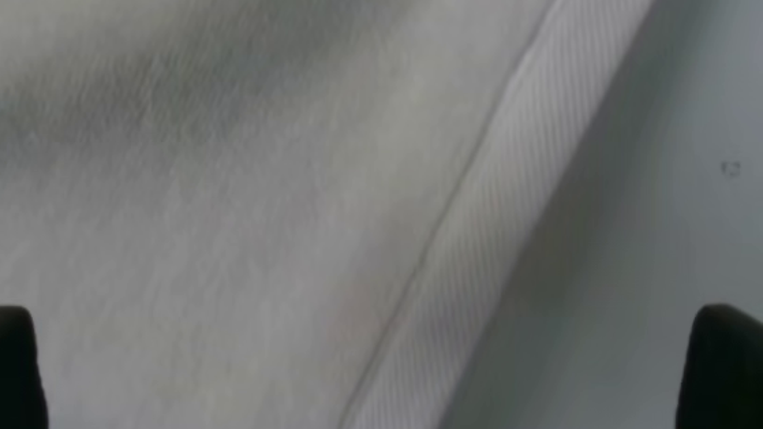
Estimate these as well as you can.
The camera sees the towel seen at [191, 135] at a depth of 0.20m.
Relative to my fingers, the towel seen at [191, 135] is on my left.
